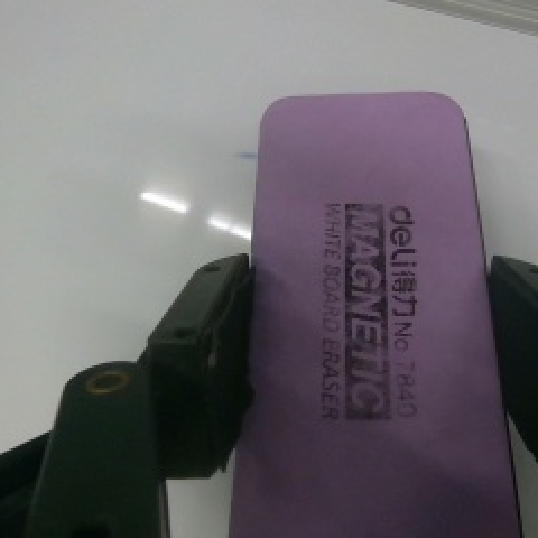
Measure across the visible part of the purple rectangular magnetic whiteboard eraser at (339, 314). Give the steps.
Real size ≈ 4.5 cm
Endpoints: (254, 314), (489, 314)
Size in the image = 489 − 254 = 235 px
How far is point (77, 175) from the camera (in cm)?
15.2
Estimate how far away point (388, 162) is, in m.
0.108
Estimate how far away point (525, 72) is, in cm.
15.9
